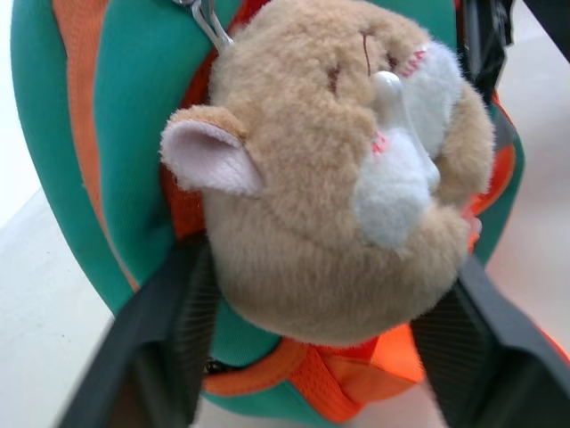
So how far away from us is the plush toy at x=347, y=187 in this picture, in inches? -> 2.5 inches
Depth reading at pixel x=297, y=206, in inches? -> 2.6 inches
In three-dimensional space, how far apart are pixel x=222, y=100 and the plush toy at x=347, y=187, in inches? -> 1.4 inches
Tell me the distance from the camera to pixel x=354, y=327. (in inches) -> 2.7 inches
Looking at this photo, what's the depth of pixel x=294, y=337, in inches? -> 3.0 inches
